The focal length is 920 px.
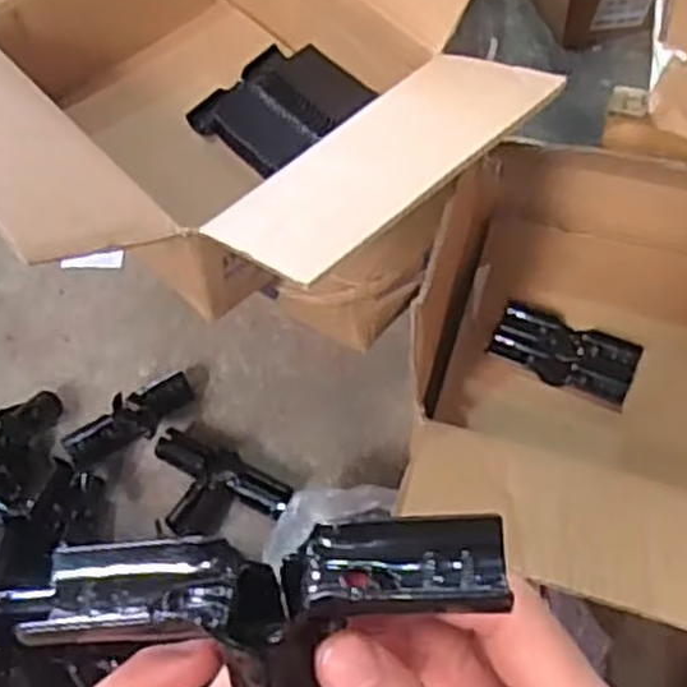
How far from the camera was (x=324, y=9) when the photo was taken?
878mm

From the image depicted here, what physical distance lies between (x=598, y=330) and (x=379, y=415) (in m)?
0.219

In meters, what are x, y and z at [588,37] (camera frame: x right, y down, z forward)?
(0.291, -0.365, 1.115)

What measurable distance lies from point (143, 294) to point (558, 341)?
1.407 ft

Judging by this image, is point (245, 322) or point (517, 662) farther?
point (245, 322)

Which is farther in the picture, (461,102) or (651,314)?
(651,314)

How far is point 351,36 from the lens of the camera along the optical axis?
87.4cm

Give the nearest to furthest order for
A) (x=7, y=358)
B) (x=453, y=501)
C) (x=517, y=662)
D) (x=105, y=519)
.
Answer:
(x=517, y=662) < (x=453, y=501) < (x=105, y=519) < (x=7, y=358)

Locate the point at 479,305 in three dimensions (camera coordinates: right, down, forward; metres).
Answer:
(0.130, -0.037, 0.895)

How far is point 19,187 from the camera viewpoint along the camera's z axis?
62.3 cm

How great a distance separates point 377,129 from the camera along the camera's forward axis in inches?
28.20

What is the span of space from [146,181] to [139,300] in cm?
14.4

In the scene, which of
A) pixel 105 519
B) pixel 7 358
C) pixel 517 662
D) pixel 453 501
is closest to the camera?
pixel 517 662

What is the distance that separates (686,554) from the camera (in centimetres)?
63.4

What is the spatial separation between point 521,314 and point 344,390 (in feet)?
0.600

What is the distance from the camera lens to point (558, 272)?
35.86 inches

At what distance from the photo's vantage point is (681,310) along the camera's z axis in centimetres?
87.9

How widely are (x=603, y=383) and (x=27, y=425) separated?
53.0 centimetres

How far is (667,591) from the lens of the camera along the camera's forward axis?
608 mm

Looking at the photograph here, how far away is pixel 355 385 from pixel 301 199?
26.7 centimetres

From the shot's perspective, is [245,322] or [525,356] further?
[245,322]

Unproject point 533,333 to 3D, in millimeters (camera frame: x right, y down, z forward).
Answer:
(177, -9, 872)

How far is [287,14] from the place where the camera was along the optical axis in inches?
36.28
